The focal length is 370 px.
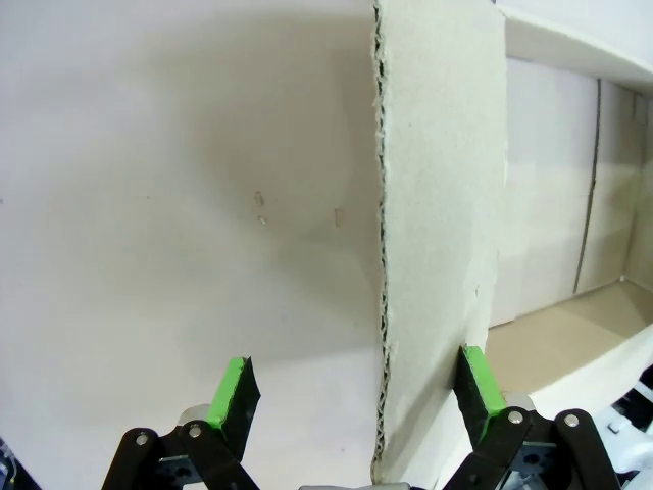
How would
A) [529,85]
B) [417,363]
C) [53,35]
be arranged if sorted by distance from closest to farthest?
[417,363] < [53,35] < [529,85]

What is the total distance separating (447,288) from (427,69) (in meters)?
0.069

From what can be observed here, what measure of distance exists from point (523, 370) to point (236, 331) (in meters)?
0.232

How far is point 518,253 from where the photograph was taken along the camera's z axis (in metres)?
0.309

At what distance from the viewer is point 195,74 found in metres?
0.198

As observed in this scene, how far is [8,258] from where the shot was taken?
0.652ft

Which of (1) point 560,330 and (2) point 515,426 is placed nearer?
(2) point 515,426

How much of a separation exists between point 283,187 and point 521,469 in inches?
8.07

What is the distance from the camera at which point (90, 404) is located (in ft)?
0.835

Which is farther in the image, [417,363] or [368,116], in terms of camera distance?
[368,116]

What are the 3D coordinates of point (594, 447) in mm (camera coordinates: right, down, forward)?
(70, 52, 69)

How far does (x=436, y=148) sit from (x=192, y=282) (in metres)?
0.196

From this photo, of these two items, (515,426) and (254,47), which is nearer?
(515,426)

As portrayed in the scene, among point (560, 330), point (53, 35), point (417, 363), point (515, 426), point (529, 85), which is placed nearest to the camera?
point (515, 426)

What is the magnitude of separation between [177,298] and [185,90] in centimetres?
14.0

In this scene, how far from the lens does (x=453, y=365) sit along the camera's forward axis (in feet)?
0.433

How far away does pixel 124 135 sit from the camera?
0.653 ft

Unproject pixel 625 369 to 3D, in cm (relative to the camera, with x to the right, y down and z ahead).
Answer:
(33.6, 13.3, 30.2)

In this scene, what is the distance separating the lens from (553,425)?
0.275ft

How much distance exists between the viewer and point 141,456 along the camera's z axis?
7.9 cm

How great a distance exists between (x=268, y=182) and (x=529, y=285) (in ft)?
0.873

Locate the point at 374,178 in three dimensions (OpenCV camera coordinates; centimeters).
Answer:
(3.4, -5.0, 25.2)

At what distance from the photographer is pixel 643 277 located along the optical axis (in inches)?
13.83
